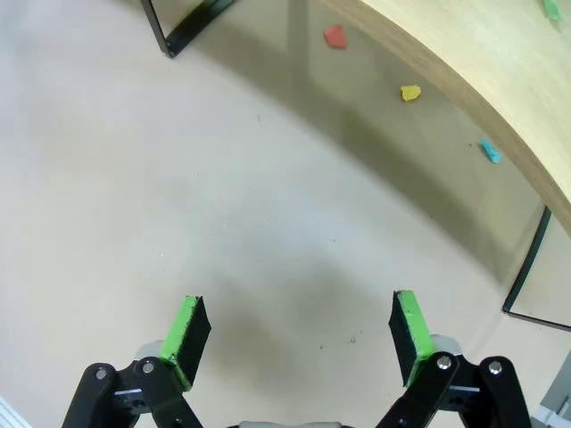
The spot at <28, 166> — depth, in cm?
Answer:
22.3 centimeters
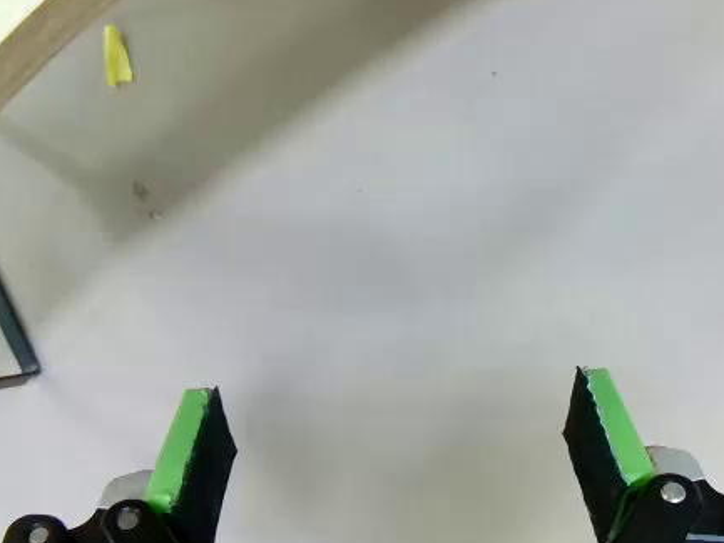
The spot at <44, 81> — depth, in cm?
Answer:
26.6 centimeters
